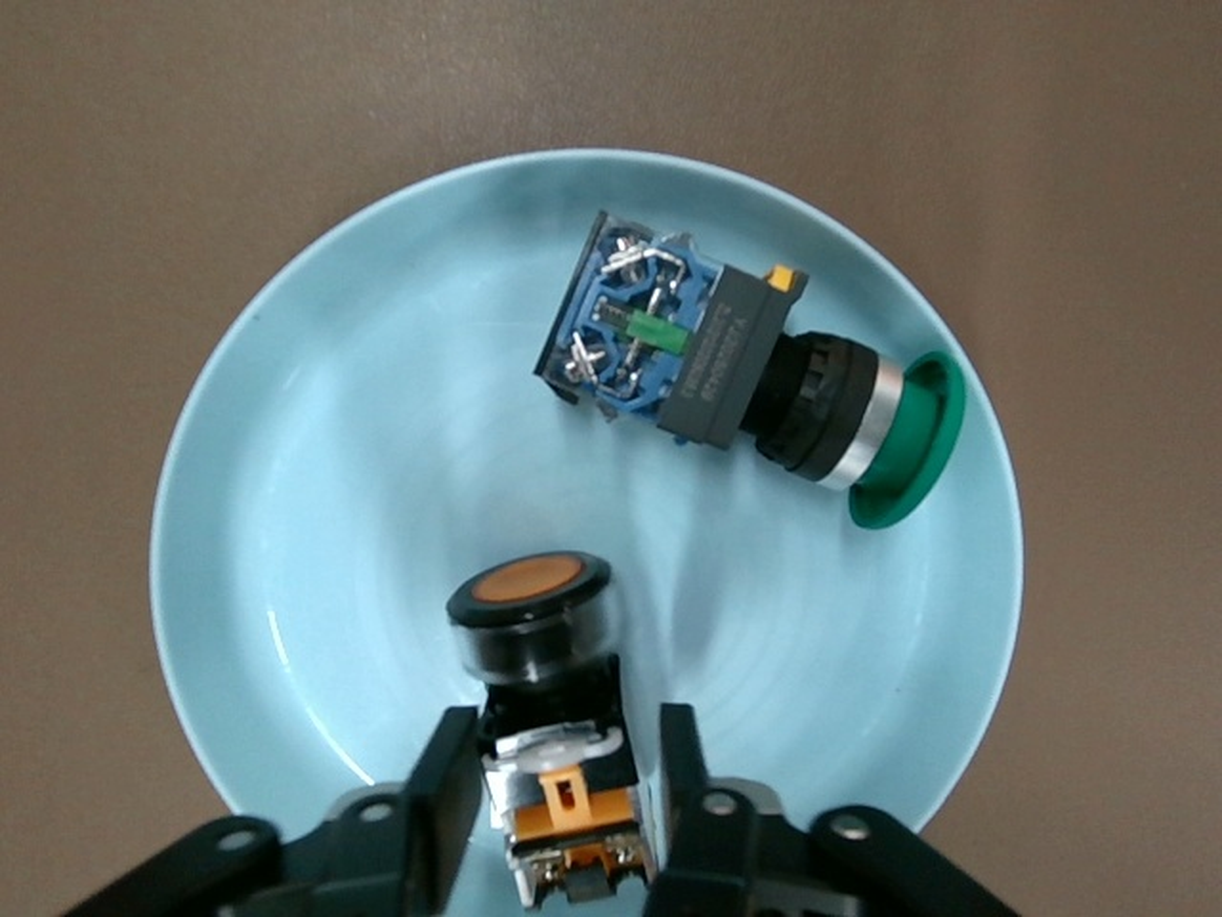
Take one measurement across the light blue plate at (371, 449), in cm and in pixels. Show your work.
True size ~ 17.6 cm
Edge pixels: (160, 497), (1013, 484)
Size in pixels = sqrt((1013 - 160)**2 + (497 - 484)**2) = 853 px
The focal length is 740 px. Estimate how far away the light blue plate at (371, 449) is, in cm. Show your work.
Distance = focal length * true size / size in pixels = 740 * 17.6 / 853 = 15.3 cm
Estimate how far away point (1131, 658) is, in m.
0.187
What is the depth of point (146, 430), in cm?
16.8
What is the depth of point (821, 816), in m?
0.113
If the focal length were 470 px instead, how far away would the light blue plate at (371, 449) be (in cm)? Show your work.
Distance = focal length * true size / size in pixels = 470 * 17.6 / 853 = 9.7 cm
